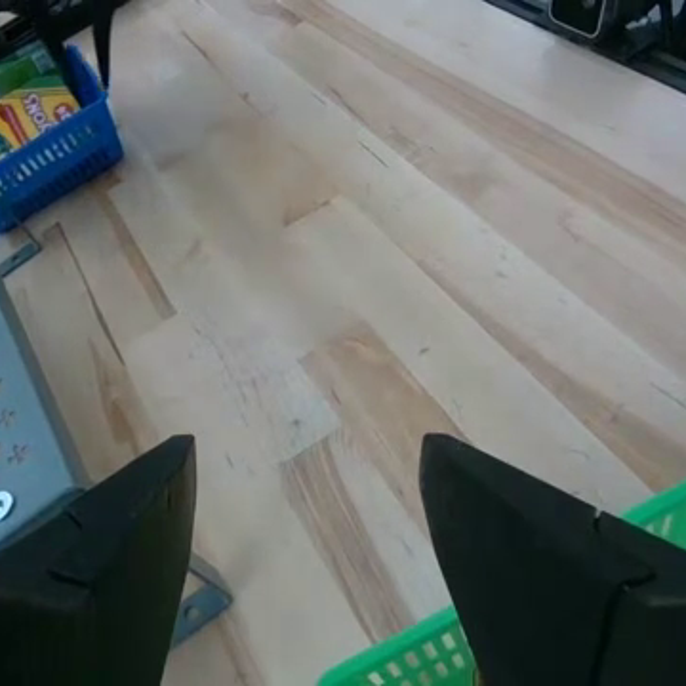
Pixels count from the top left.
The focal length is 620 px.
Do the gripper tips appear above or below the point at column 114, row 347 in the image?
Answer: The gripper tips appear below the point at column 114, row 347 in the image.
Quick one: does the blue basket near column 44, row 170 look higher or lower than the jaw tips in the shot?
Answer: The blue basket near column 44, row 170 is higher in the shot.
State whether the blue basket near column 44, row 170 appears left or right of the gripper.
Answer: Hmm, left.
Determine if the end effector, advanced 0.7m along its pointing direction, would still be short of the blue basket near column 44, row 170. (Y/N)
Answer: N
